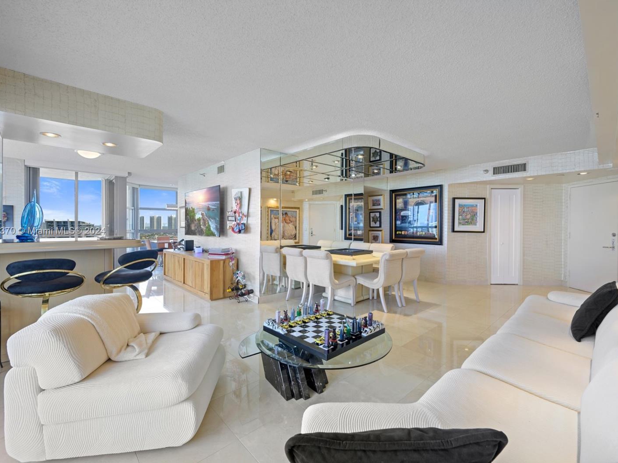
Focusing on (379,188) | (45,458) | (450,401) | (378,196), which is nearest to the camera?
(450,401)

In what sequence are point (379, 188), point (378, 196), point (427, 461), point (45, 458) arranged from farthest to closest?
point (378, 196), point (379, 188), point (45, 458), point (427, 461)

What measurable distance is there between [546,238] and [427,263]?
240cm

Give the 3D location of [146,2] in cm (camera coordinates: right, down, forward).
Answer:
(-91, -128, 164)

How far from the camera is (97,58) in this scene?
86.8 inches

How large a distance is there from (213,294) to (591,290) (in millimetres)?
7039

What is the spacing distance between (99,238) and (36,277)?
1297mm

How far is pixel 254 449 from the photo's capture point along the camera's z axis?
1654 mm

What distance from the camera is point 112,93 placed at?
279 centimetres

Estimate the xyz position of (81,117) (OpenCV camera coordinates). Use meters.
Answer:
(-2.11, -1.07, 2.74)

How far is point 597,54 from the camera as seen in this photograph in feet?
4.79

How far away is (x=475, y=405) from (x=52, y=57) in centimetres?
352

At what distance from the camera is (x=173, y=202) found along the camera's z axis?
409 inches

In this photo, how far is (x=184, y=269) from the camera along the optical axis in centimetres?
599

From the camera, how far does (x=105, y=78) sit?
250 centimetres

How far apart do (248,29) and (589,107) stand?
3.45 m

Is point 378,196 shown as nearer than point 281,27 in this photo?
No

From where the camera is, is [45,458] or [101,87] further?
[101,87]

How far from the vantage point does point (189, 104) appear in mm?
3035

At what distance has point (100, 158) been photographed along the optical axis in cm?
591

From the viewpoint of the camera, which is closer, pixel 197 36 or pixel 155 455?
pixel 155 455

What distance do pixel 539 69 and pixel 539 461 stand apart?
104 inches

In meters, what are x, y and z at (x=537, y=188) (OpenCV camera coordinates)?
(4.81, -0.91, 5.96)
